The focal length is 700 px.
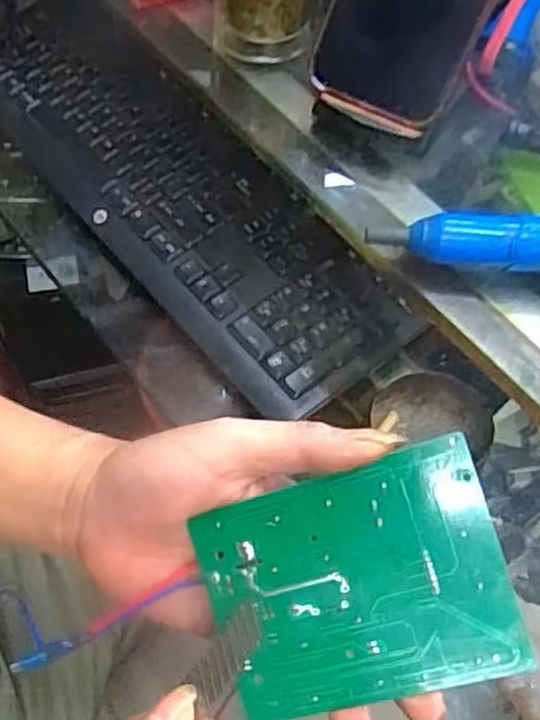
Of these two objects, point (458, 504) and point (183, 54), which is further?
point (183, 54)

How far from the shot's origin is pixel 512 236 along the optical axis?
1.339 ft

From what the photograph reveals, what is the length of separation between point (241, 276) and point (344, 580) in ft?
1.032

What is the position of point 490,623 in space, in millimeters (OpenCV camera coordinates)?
(82, 100, 262)

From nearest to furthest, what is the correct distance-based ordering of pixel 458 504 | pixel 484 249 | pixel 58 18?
pixel 458 504
pixel 484 249
pixel 58 18

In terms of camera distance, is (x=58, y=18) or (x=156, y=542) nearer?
(x=156, y=542)

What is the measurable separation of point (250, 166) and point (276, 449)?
0.358m

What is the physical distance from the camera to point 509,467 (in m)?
0.500

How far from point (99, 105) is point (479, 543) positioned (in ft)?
1.668

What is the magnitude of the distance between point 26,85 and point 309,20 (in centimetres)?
26.7

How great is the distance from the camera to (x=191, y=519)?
287 mm

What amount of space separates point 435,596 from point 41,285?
71.6cm

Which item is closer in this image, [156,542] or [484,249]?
[156,542]

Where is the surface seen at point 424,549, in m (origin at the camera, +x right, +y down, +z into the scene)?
(0.059, 0.075, 0.272)

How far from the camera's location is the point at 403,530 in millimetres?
275

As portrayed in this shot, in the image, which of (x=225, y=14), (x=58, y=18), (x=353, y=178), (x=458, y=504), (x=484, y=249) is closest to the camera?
(x=458, y=504)

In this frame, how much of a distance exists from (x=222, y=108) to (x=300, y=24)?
70mm

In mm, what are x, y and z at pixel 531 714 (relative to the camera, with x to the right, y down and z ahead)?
(156, 213, 411)

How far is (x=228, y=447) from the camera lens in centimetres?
28.0

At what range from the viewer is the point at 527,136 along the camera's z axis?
47.6 centimetres

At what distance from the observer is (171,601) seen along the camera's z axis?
299 mm

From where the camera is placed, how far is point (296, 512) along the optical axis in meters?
0.282

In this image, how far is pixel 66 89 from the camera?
2.103ft
